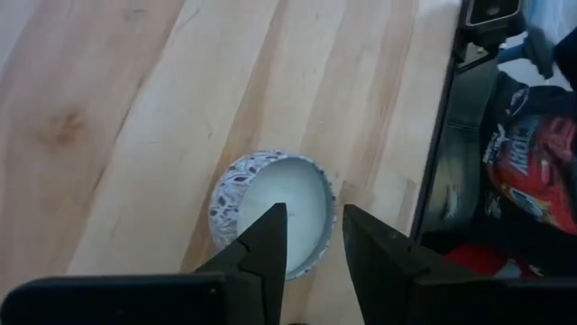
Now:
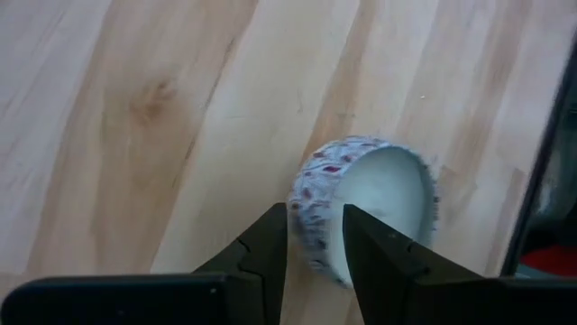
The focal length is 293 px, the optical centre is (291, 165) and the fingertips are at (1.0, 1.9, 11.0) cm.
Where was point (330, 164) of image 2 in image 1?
[239, 175]
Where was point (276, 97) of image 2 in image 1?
[187, 123]
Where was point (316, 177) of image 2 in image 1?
[229, 186]
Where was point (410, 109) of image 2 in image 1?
[311, 133]
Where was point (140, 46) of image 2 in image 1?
[47, 83]
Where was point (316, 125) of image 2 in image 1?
[226, 146]
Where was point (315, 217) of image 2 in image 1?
[228, 219]
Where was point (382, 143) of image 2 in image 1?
[282, 155]
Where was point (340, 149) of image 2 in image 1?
[248, 162]
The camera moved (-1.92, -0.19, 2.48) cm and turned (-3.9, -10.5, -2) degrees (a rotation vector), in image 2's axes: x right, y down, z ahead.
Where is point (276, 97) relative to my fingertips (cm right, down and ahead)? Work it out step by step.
Match in image 1: (187, 123)
Lens distortion: small
With the camera's turn undone = (187, 123) rotated by (3.9, 10.5, 2) degrees = (245, 102)
Disparity in x = 245 − 276 = -31 px
Pixels from centre = 245 − 291 = -46 px
Depth = (focal length × move right − pixels from centre × move ahead) ÷ disparity = (293 × (-1.92) − (-46) × 2.48) ÷ (-31) = (-562.56 − (-114.08)) ÷ (-31) = -448.48 ÷ (-31) = 14.5 cm
Right of the camera = (x − centre x) × depth ÷ focal length = (276 − 291) × 14.5 ÷ 293 = -0.7 cm
Down from the camera = (y − centre y) × depth ÷ focal length = (97 − 165) × 14.5 ÷ 293 = -3.4 cm
From the fingertips = (right, down, depth) − fingertips = (-0.7, -3.4, 14.5) − (1.0, 1.9, 11.0) = (-1.7, -5.3, 3.5) cm
Would the fingertips close on that exact spot? no
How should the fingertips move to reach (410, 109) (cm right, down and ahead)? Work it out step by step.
Match in image 1: (311, 133)
Lens distortion: small
With the camera's turn undone = (311, 133) rotated by (3.9, 10.5, 2) degrees = (368, 113)
Disparity in x = 368 − 410 = -42 px
Pixels from centre = 368 − 291 = 77 px
Depth = (focal length × move right − pixels from centre × move ahead) ÷ disparity = (293 × (-1.92) − 77 × 2.48) ÷ (-42) = (-562.56 − 190.96) ÷ (-42) = -753.52 ÷ (-42) = 17.9 cm
Right of the camera = (x − centre x) × depth ÷ focal length = (410 − 291) × 17.9 ÷ 293 = 7.3 cm
Down from the camera = (y − centre y) × depth ÷ focal length = (109 − 165) × 17.9 ÷ 293 = -3.4 cm
From the fingertips = (right, down, depth) − fingertips = (7.3, -3.4, 17.9) − (1.0, 1.9, 11.0) = (6.3, -5.3, 6.9) cm
Would the fingertips close on that exact spot? no
